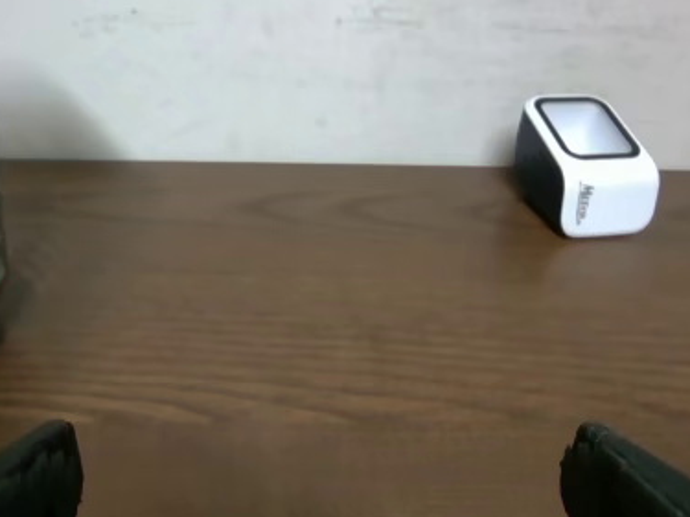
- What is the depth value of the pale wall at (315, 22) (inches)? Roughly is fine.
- ~22 inches
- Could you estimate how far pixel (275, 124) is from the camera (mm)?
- ~595 millimetres
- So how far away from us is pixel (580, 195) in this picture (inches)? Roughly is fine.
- ~19 inches
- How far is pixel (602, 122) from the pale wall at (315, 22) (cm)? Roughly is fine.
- ~27 centimetres
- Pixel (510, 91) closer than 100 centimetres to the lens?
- Yes
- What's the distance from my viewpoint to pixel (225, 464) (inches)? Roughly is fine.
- ~12 inches
